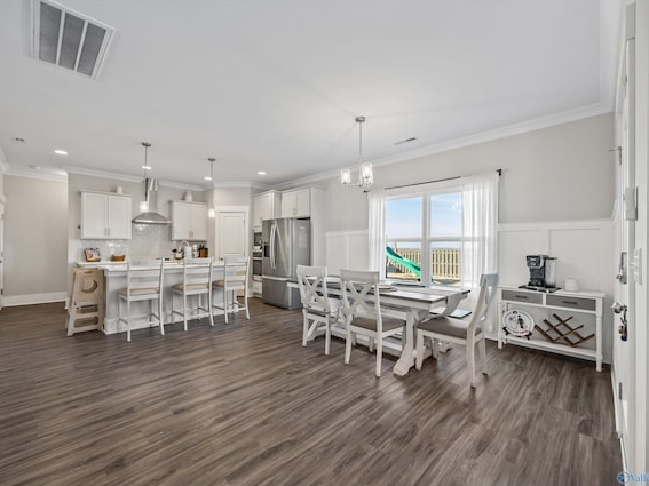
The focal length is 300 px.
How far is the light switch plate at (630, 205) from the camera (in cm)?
117.8
